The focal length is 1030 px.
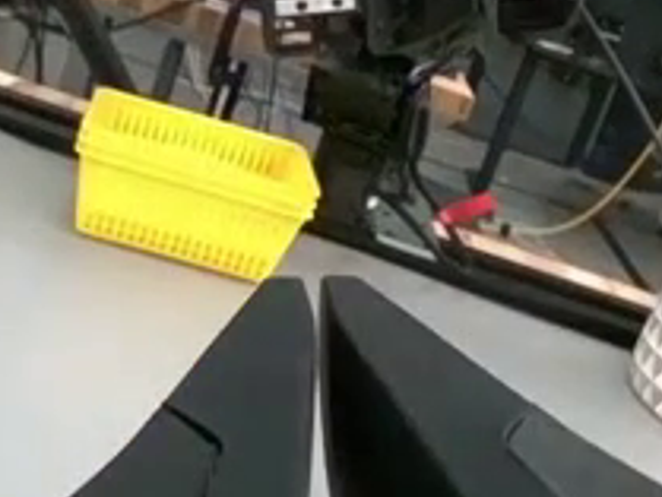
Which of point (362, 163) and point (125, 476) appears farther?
point (362, 163)

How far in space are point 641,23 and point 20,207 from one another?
13.373 feet

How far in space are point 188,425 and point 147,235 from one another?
57.1 cm

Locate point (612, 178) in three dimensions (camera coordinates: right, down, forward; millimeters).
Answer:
(1303, -335, 4943)

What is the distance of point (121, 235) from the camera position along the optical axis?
63.4 centimetres

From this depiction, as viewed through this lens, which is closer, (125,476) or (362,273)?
(125,476)

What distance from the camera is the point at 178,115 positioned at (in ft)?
2.246

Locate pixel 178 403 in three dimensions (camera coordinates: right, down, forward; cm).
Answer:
(-1.1, 1.1, 7.7)

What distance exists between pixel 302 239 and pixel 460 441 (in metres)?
0.687

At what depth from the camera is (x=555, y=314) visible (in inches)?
30.80

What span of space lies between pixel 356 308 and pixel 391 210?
71.3 centimetres

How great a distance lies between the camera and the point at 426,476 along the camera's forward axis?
7.4 cm

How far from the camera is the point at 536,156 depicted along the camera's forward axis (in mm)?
4934

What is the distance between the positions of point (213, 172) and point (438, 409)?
1.788 ft

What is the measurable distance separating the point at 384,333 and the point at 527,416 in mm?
18

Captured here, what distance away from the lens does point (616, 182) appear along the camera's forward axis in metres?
4.931

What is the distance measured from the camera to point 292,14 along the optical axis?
0.604 meters

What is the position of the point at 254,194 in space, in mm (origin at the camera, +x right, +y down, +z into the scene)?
(-47, -33, 622)

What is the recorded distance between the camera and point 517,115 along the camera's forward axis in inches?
191.87

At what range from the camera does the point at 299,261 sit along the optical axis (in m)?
0.717
